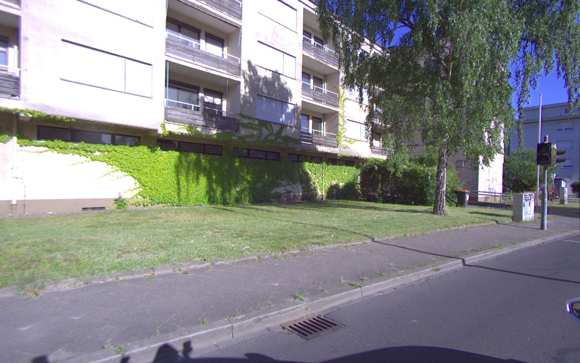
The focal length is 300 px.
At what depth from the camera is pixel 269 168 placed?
60.6 ft

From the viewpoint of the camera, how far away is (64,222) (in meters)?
8.33

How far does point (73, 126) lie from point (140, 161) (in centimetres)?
271

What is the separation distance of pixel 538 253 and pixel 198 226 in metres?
8.26

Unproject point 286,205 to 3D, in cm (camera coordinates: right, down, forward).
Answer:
(-28, 105, 1507)

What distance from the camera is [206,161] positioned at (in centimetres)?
1546

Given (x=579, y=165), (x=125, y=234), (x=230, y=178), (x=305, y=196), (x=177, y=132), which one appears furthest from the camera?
(x=579, y=165)

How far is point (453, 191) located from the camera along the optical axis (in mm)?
18815

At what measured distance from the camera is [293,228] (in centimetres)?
796

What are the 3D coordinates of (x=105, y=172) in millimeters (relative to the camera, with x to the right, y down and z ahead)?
(-7743, -434, 12353)

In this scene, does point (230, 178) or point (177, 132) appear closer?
point (177, 132)

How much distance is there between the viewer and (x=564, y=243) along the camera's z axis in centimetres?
811

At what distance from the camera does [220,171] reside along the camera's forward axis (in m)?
16.1

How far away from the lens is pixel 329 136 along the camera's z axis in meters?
20.9

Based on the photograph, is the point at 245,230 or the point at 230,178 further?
the point at 230,178

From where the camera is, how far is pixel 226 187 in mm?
16366

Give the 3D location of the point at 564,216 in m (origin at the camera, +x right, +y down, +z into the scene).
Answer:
(13.07, 1.51, 14.29)

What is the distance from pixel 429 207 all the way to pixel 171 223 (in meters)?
11.6

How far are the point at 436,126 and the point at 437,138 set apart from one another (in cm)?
45

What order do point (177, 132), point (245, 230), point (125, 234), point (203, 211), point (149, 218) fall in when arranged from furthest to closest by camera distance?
point (177, 132) > point (203, 211) > point (149, 218) > point (245, 230) > point (125, 234)

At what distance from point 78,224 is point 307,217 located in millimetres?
6715

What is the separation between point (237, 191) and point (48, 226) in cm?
981
